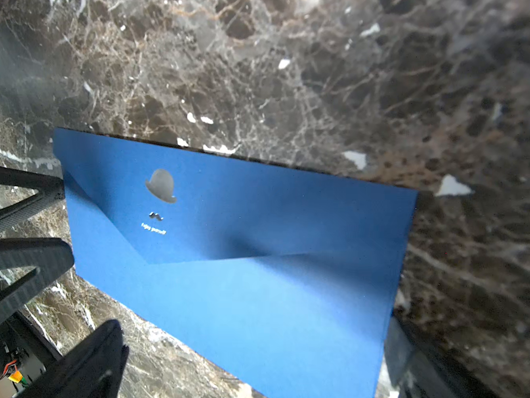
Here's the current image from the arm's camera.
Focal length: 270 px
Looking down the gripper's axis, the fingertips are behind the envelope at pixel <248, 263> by 0.03 m.
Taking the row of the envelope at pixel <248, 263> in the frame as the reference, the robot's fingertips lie below it.
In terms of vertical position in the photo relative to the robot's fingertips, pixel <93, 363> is further down.
